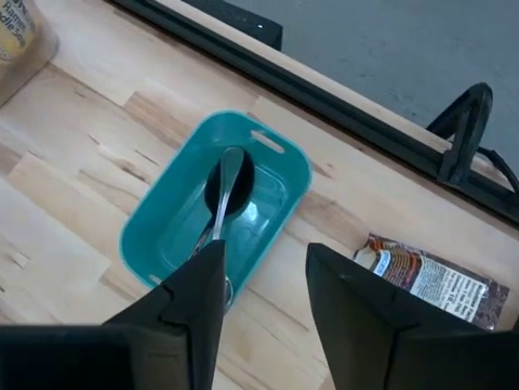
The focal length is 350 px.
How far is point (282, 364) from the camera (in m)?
0.299
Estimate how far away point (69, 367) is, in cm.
3.5
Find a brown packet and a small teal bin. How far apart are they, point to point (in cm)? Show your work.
Brown packet: at (429, 275), depth ≈ 30.0 cm
Small teal bin: at (214, 211), depth ≈ 31.4 cm
Difference in the image plane ≈ 19.3 cm
Depth difference = 31.4 - 30.0 = 1.4 cm
Total distance = √(difference in the image plane² + depth difference²) = √(19.3² + 1.4²) = 19.4 cm
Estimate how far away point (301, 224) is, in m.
0.327
